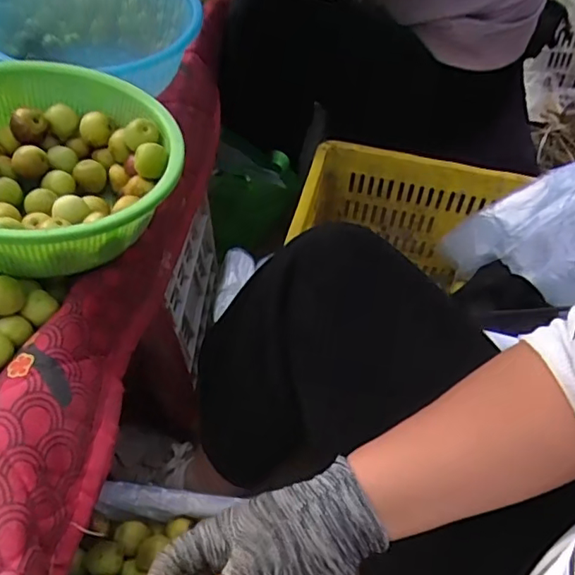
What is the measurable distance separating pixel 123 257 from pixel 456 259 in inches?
24.70

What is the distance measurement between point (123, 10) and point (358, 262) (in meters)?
0.687

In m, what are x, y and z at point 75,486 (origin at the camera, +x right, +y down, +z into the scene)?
(-0.165, 0.156, 0.423)

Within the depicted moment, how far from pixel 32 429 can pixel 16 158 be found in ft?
1.010

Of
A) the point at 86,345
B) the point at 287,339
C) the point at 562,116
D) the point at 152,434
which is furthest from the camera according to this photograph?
the point at 562,116

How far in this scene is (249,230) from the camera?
1.021m

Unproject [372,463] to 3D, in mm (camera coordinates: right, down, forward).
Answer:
(53, 111, 351)

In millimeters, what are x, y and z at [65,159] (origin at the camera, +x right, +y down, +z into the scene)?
(-241, -139, 600)

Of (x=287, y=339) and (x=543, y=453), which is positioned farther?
(x=287, y=339)

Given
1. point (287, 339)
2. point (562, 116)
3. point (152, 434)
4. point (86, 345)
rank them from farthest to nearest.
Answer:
point (562, 116) → point (152, 434) → point (287, 339) → point (86, 345)

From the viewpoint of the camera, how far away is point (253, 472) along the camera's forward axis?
0.622 m

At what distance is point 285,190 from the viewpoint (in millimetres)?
978

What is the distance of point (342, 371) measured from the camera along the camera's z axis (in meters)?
0.552

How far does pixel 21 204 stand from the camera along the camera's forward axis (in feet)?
1.831

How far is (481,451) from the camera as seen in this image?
346 mm

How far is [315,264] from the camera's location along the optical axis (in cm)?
53.8

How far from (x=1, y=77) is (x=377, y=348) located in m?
0.502

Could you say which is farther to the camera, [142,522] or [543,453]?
[142,522]

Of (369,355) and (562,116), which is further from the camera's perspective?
(562,116)

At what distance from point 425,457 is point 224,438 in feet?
1.034

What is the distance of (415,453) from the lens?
351mm

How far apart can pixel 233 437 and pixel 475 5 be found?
71.8 cm

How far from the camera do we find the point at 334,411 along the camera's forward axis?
1.809 ft
